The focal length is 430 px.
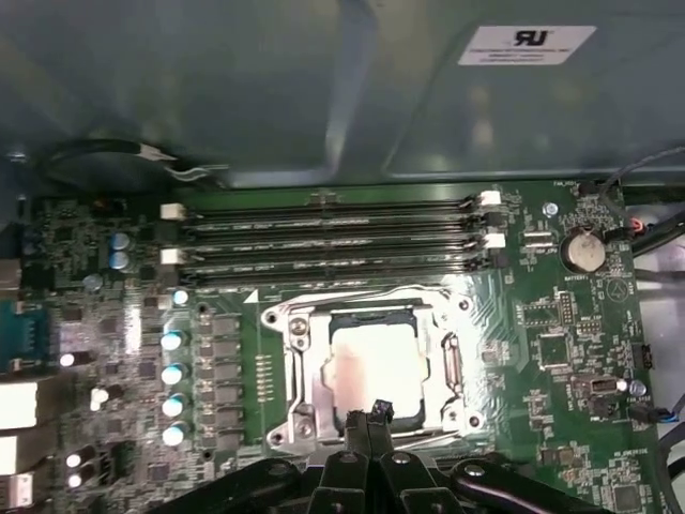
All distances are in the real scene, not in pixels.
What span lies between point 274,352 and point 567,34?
0.542 ft

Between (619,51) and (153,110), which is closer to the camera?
(619,51)

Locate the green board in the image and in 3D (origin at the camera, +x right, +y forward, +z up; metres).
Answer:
(557, 354), at (0.110, 0.215, -0.047)

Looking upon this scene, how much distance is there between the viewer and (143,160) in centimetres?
16.9

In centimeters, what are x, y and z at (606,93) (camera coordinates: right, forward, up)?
(8.7, 13.8, 5.6)

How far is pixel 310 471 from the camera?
0.350 ft

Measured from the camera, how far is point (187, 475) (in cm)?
19.2

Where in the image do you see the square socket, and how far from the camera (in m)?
(375, 365), 0.197 m

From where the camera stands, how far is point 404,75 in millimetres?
121

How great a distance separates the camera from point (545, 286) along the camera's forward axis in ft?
0.716

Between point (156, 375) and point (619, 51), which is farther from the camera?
point (156, 375)

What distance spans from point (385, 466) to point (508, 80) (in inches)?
4.52

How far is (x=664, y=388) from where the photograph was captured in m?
0.231

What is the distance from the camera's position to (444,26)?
0.100m

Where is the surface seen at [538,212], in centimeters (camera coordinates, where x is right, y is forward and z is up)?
(10.4, 22.3, 2.7)

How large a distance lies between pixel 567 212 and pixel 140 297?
22.1 centimetres

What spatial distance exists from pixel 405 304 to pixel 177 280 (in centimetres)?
10.6

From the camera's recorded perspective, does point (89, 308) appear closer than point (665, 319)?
Yes

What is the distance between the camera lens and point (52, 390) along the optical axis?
6.97 inches
